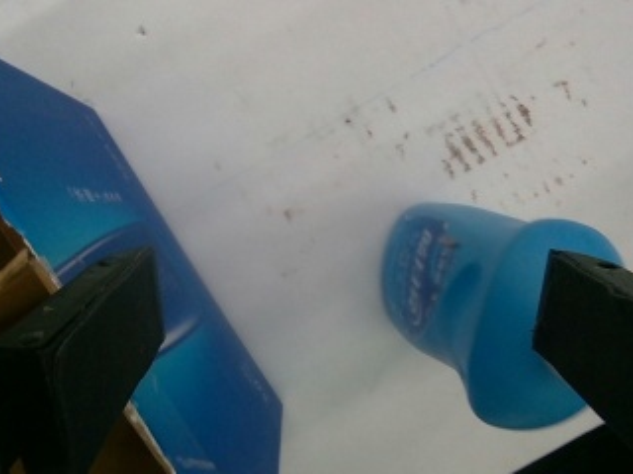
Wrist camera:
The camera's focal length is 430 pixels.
- Depth-wise, which is further back, the spot at (307, 192) or the bottle at (479, 307)?
= spot at (307, 192)
- Depth reading at the carton at (93, 237) (centimetres)? Leave out the unit.
= 17.8
- camera to the spot at (568, 60) longer than camera to the spot at (157, 447)? (yes/no)
= Yes
- Please tell me the depth of the spot at (273, 236) as seen from the camera. (in centimetres) Leave out the unit.
= 30.1
